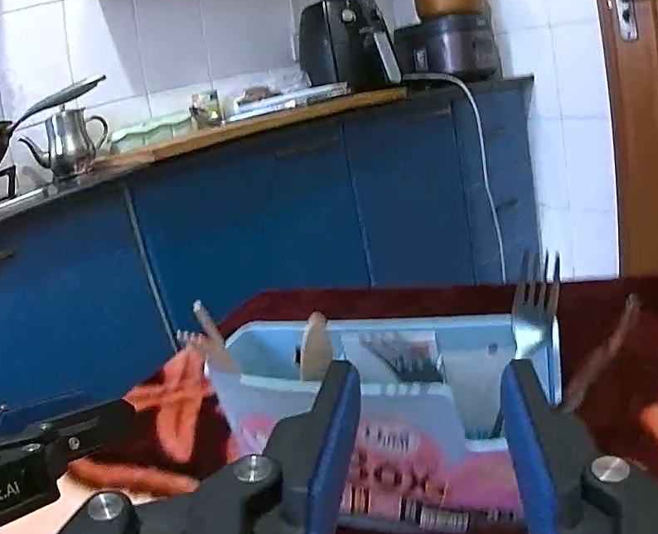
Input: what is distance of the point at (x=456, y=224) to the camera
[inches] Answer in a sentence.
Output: The range from the camera to the point at (x=456, y=224) is 51.3 in.
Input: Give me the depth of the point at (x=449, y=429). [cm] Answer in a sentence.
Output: The point at (x=449, y=429) lies at roughly 22.3 cm from the camera.
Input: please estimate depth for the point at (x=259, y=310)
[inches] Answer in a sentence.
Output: Relative to the camera, the point at (x=259, y=310) sits at a depth of 23.8 in.
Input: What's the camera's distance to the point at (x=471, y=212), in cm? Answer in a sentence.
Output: Along the camera's viewing axis, the point at (x=471, y=212) is 134.4 cm out.
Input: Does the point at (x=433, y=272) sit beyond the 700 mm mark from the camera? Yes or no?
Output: Yes.
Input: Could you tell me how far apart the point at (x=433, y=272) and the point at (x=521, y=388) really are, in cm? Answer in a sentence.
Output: The point at (x=433, y=272) and the point at (x=521, y=388) sit about 118.9 cm from each other.
